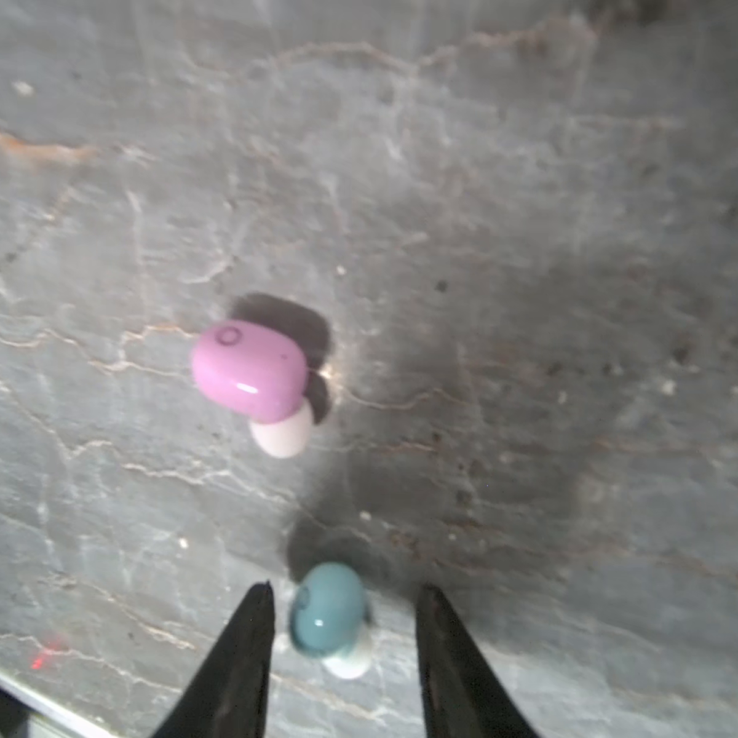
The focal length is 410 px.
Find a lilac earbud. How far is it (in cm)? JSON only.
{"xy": [250, 370], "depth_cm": 7.1}
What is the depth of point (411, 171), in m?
0.066
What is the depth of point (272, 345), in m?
0.072
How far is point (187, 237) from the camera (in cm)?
8.0
